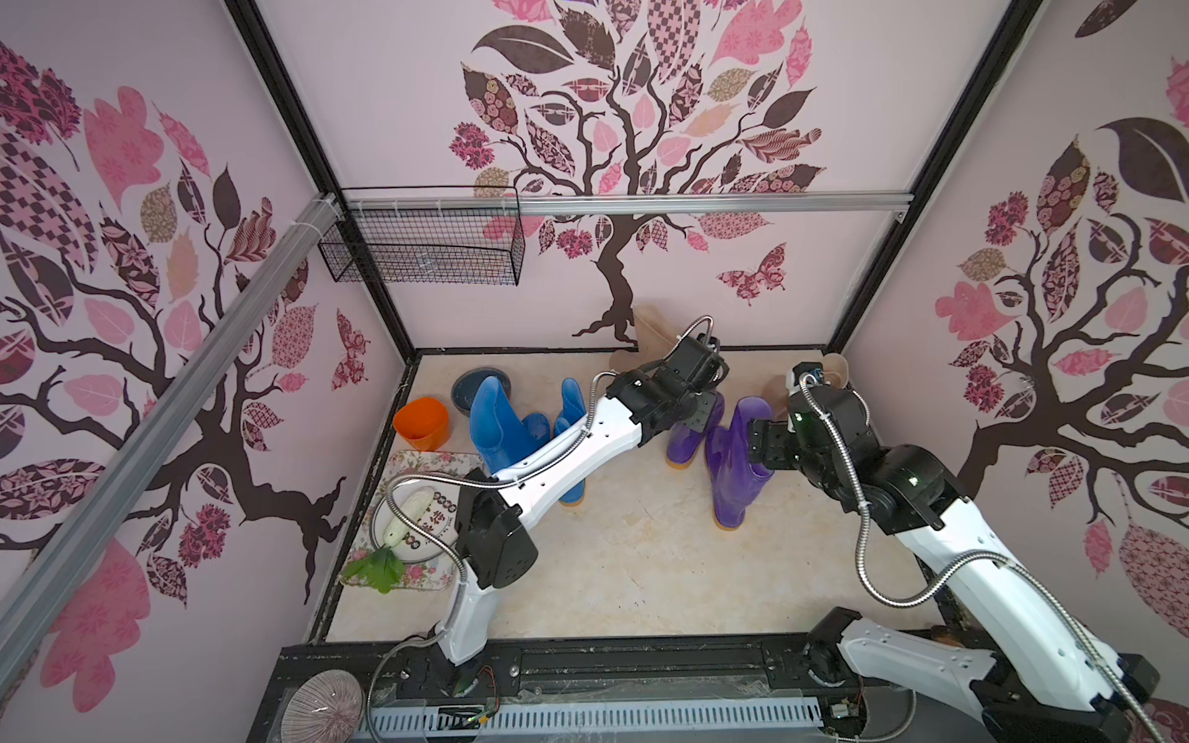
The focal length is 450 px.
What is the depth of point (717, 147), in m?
0.879
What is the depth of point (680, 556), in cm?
87.4
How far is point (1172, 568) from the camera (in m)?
0.540
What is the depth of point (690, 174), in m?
0.922
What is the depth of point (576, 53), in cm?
75.1
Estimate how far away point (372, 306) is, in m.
1.096
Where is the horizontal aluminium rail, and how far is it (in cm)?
(397, 205), 92.5 cm
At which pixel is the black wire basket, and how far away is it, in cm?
(459, 248), 81.5 cm
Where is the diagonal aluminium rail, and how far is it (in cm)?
(276, 275), 72.5 cm
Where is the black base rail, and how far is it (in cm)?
(736, 665), 76.8 cm
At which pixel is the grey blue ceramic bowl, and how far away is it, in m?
(462, 387), 1.077 m
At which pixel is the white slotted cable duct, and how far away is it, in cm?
(387, 724), 70.8 cm
